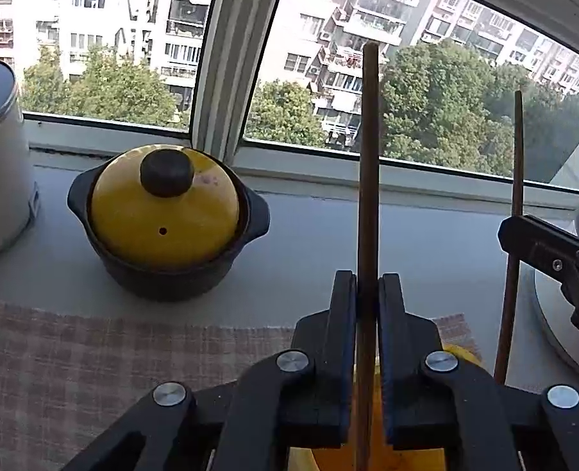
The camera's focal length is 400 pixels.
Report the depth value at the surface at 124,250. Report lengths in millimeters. 321 mm.
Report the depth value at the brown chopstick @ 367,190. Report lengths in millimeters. 120 mm.
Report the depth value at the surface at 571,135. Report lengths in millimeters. 592 mm.
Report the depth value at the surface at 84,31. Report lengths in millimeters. 383 mm.
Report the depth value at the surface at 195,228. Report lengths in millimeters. 340 mm.
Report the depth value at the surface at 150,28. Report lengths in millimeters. 395 mm.
